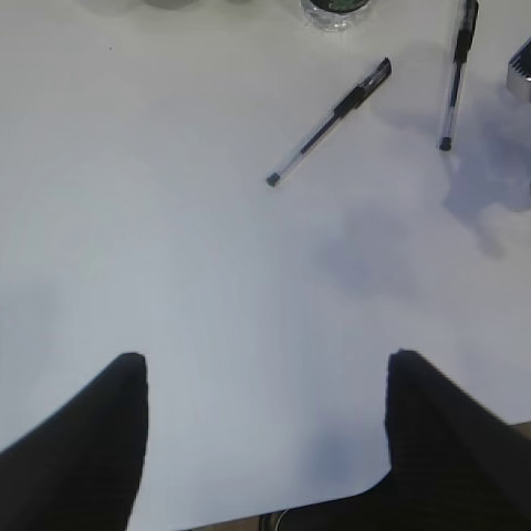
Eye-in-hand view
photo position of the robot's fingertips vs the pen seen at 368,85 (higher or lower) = lower
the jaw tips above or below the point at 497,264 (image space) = below
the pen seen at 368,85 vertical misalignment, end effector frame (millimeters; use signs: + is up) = 35
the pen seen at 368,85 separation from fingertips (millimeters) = 382
